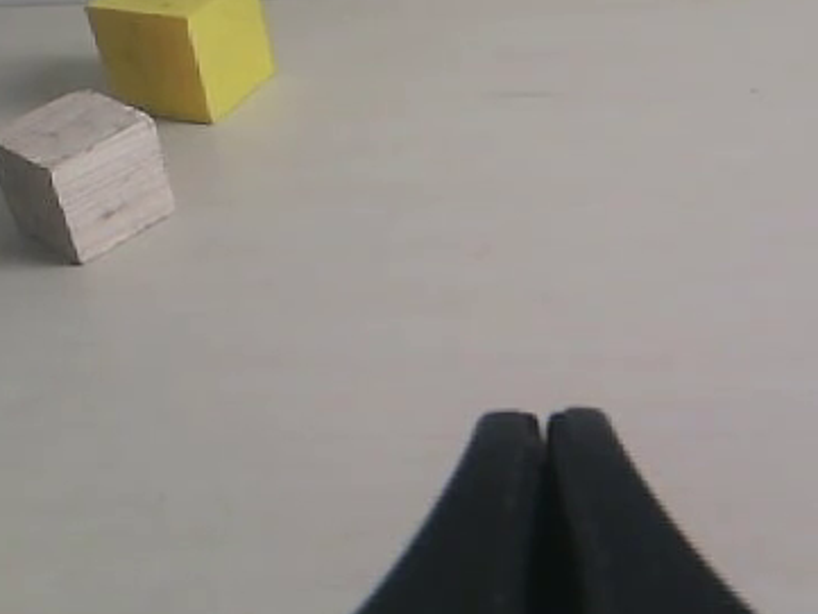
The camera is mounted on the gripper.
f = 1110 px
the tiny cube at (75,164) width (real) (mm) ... 68
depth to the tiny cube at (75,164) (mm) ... 456
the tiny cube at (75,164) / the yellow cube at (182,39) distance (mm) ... 111
